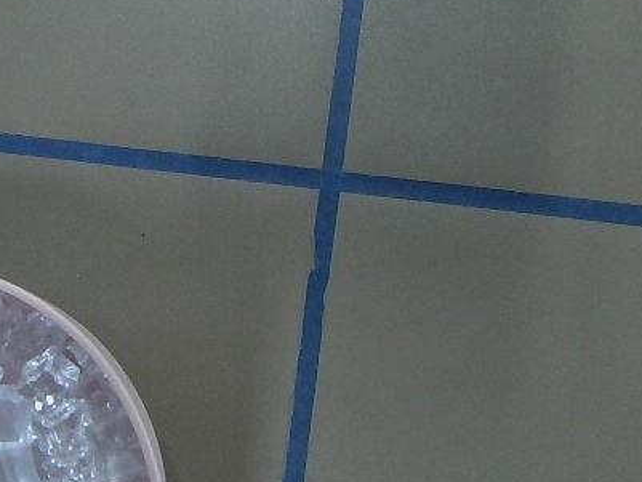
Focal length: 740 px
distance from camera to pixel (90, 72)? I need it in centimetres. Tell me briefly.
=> 36.8 centimetres from the camera.
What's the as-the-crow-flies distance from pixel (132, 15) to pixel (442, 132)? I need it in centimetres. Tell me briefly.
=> approx 16.8 centimetres
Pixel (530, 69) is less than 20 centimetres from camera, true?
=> No.
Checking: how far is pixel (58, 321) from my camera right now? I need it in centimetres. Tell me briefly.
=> 26.6 centimetres from the camera.
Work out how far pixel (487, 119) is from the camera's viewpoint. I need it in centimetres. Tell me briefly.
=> About 36.7 centimetres from the camera.
